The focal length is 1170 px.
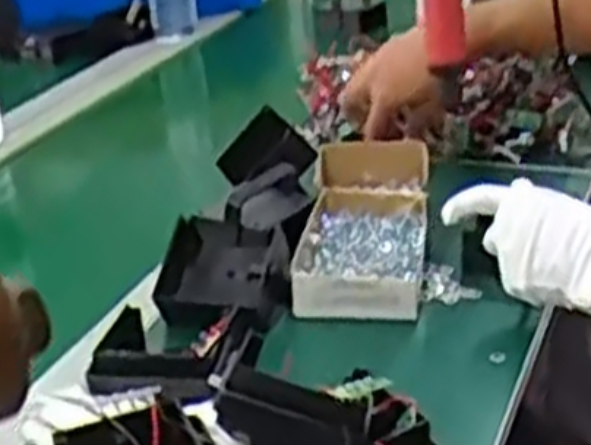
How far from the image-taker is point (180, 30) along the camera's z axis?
179.3 centimetres

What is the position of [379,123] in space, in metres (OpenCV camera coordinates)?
(0.087, -0.101, 1.208)

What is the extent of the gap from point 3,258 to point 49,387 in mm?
597

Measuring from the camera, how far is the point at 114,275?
194.0 centimetres

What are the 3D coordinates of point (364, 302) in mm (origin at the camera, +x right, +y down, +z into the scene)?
(55, 63, 925)

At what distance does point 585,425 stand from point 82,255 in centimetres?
100.5

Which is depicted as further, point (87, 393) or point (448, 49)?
point (448, 49)

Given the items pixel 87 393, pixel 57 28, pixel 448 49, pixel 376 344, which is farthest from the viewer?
pixel 57 28

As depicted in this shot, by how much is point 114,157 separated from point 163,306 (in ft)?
3.057

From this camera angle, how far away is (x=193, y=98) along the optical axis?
183.7 centimetres

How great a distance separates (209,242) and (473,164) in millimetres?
343

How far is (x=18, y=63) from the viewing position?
1.746m

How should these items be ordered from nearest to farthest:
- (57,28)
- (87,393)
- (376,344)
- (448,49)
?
(87,393) < (376,344) < (448,49) < (57,28)

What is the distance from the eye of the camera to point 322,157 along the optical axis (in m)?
1.146

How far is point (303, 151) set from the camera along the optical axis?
111.0cm

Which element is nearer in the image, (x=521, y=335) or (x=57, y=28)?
(x=521, y=335)

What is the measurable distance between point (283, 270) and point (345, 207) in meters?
0.168

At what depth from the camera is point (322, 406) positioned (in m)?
0.678

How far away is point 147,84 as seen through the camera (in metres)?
1.721

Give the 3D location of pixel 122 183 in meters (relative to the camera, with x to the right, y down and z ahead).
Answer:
(-0.266, -0.059, 1.846)

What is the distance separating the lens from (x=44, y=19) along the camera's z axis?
72.84 inches

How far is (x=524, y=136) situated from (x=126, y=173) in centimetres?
78.2
